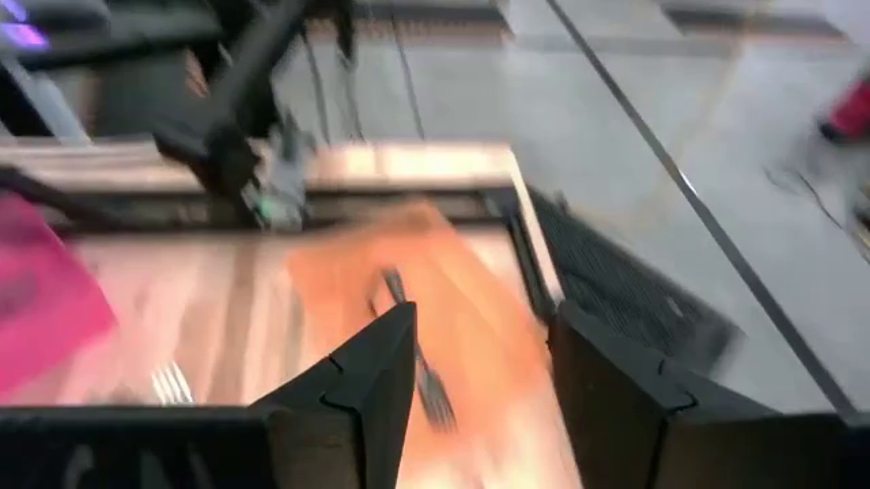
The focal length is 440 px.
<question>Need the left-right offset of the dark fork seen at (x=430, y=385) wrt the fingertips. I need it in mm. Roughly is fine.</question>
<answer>left by 18</answer>
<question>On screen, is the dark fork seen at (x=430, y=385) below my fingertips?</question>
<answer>yes</answer>
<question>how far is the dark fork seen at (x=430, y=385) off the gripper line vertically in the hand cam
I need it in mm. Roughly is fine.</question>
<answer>down by 248</answer>
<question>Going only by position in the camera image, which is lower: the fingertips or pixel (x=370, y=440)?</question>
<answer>pixel (x=370, y=440)</answer>
